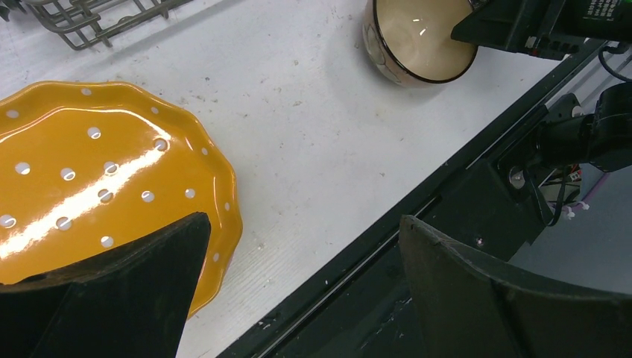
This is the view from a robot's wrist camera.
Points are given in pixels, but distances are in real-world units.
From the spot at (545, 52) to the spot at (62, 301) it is 37.2 cm.
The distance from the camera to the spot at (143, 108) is 24.4 cm.
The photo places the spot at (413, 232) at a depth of 12.7 cm.
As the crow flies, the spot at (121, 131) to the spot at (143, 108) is 2.4 cm.
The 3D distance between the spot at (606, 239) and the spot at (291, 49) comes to 55.2 cm.
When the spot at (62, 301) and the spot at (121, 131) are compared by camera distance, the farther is the spot at (121, 131).
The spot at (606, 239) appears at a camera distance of 49.5 cm.
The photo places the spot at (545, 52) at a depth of 28.8 cm.
